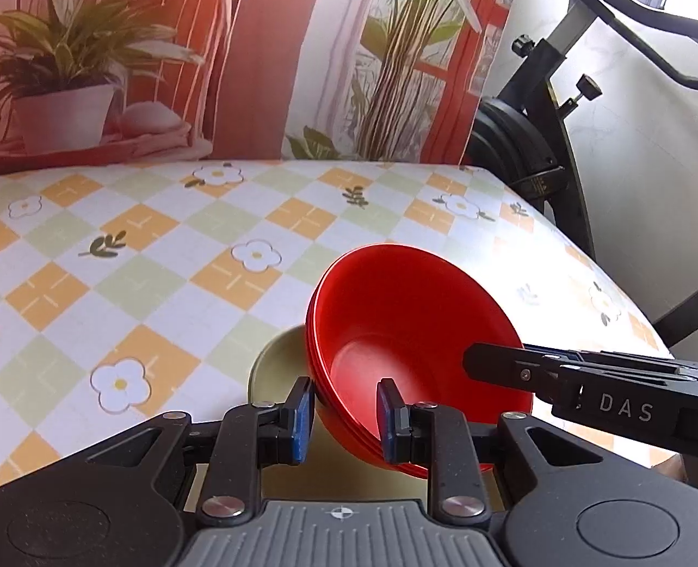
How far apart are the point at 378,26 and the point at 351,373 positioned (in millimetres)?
573

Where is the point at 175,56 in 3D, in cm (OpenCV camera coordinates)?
(-22.4, -29.6, 43.5)

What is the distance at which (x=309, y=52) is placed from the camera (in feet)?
1.74

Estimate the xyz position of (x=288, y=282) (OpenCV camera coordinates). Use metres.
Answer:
(-0.051, -0.001, 0.342)

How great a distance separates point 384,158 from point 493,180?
0.696 ft

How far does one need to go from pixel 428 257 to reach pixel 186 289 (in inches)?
7.76

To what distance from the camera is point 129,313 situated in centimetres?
27.2

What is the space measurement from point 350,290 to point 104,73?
1.512 ft

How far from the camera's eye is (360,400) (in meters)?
0.19

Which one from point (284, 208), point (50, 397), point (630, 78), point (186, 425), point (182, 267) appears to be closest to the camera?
point (186, 425)

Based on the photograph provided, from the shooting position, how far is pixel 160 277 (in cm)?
30.6

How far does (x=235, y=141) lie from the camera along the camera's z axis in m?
0.58

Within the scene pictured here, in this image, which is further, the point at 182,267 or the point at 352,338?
the point at 182,267

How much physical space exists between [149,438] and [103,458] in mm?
15

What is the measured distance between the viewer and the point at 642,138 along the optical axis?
0.80 m

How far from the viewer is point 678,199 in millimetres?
764

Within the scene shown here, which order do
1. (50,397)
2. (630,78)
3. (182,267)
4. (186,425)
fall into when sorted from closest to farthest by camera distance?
(186,425) → (50,397) → (182,267) → (630,78)

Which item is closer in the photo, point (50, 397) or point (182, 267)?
point (50, 397)

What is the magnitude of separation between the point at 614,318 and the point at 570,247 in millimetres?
145

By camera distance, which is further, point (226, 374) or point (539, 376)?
point (226, 374)

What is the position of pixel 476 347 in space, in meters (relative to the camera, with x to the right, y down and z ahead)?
(0.061, 0.031, 0.188)

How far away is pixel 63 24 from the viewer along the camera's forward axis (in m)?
0.31

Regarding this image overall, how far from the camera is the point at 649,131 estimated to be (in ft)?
2.55
